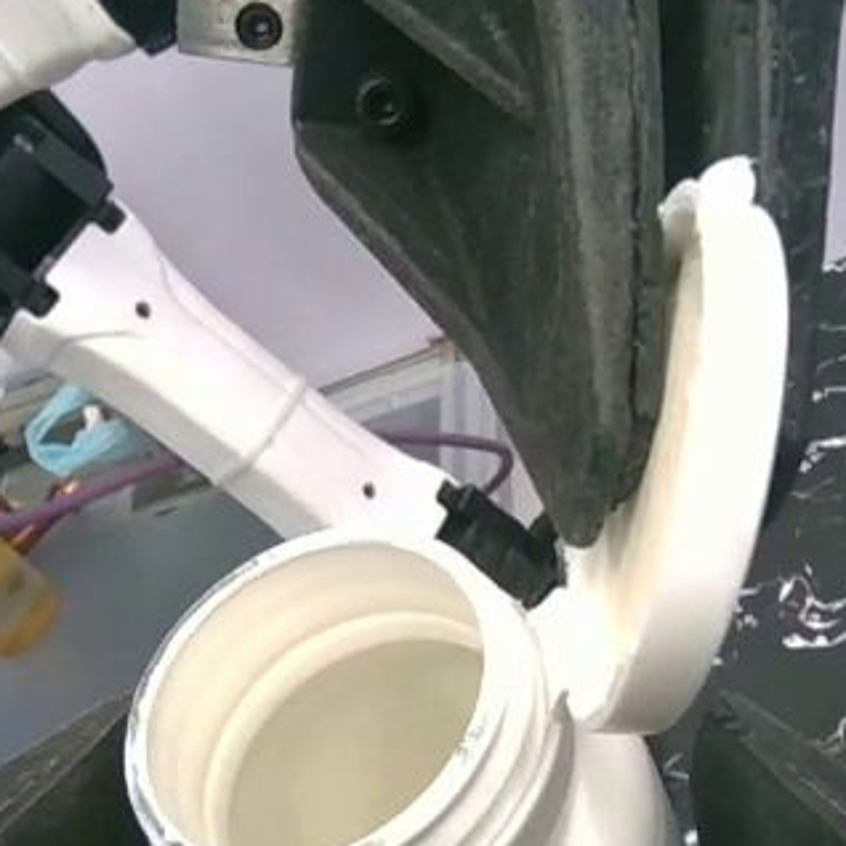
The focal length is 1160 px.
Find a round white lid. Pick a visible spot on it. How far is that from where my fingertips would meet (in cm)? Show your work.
Where the fingertips would meet: at (420, 718), depth ~ 14.9 cm
Round white lid: at (634, 623), depth ~ 8.0 cm
Forward = object depth - fingertip depth = 8.0 - 14.9 = -6.9 cm
Right of the fingertips ~ 1.6 cm
Down from the fingertips ~ -1.5 cm
Straight-line distance = sqrt(forward**2 + right**2 + down**2) = sqrt((-6.9)**2 + 1.6**2 + (-1.5)**2) = 7.2 cm
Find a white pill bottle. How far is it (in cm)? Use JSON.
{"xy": [405, 685], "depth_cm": 12.5}
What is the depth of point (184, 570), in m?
0.822
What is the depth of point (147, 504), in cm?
89.1
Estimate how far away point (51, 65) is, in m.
0.316
